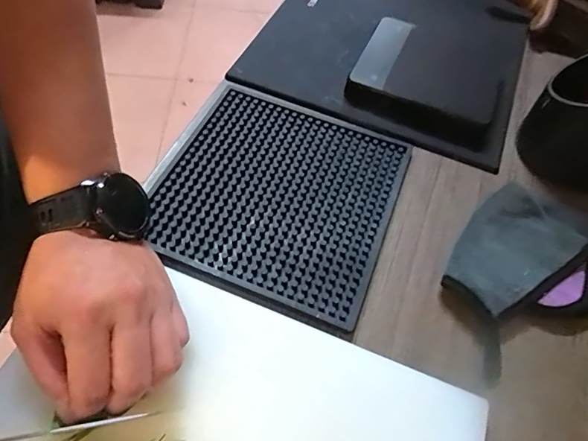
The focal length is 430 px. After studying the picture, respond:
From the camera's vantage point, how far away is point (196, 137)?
40.3 cm

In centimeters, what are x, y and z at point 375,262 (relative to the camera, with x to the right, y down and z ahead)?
(6.7, 3.4, 35.0)

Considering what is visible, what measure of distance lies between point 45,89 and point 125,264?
0.373 feet

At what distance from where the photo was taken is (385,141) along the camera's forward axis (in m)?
0.416

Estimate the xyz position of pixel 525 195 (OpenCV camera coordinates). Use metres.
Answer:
(0.197, -0.021, 0.365)

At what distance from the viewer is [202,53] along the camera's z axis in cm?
205.1

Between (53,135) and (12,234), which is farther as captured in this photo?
(12,234)

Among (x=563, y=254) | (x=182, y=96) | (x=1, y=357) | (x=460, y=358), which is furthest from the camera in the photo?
(x=182, y=96)

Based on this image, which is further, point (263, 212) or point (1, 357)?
point (1, 357)

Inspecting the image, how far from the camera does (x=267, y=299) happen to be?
1.047 feet

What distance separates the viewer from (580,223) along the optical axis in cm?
37.9

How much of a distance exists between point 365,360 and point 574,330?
17.5 cm

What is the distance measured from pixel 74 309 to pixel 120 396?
0.054 m

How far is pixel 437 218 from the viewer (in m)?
0.379

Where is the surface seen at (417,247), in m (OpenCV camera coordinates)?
(0.104, 0.023, 0.360)

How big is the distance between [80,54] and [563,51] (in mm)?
534

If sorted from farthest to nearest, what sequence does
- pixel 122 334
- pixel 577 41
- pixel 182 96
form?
1. pixel 182 96
2. pixel 577 41
3. pixel 122 334

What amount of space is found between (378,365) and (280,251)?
115mm

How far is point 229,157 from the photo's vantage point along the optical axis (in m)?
0.399

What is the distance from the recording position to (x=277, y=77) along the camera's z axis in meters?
0.476

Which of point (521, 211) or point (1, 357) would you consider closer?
point (521, 211)

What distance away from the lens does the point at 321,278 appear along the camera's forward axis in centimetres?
33.8

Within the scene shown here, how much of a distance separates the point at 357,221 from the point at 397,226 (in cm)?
3.6
